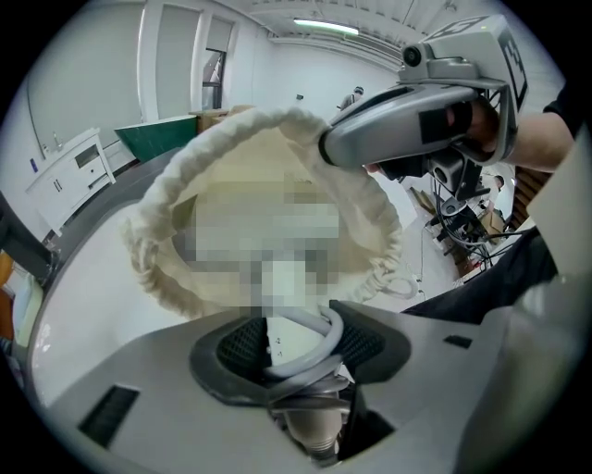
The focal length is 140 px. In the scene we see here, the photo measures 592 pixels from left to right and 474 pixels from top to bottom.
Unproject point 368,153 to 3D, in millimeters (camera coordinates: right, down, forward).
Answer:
(43, -48, 69)

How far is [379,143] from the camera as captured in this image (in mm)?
63

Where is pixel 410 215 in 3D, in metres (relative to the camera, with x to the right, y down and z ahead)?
(0.918, -0.168, 0.926)

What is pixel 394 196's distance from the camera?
0.978 m

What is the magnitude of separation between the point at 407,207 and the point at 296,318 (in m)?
1.303

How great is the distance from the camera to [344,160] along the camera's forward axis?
79 mm

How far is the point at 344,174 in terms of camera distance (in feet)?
0.321

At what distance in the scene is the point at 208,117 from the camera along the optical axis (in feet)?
5.055

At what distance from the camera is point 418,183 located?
3.043 metres

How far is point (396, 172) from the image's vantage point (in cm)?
11.9

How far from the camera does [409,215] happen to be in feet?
3.037

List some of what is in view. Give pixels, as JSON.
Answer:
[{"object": "open bag", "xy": [250, 176]}]
